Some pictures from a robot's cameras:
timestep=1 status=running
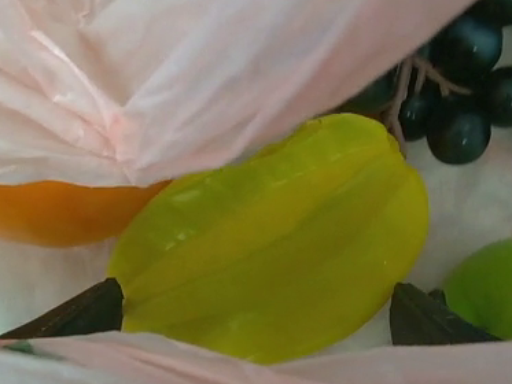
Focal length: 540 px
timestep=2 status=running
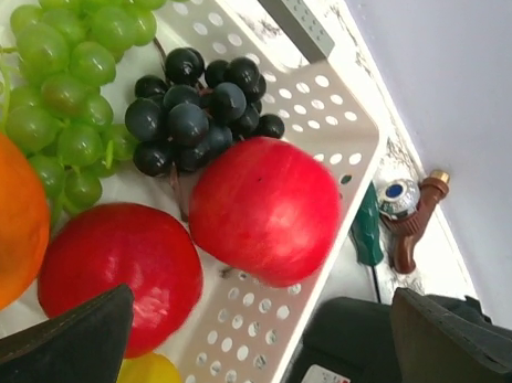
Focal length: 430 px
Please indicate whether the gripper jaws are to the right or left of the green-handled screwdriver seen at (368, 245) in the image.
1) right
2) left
2) left
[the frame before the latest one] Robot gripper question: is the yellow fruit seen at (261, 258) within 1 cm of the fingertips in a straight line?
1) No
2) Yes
1) No
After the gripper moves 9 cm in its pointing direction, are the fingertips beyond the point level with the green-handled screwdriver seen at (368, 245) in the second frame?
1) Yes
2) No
2) No
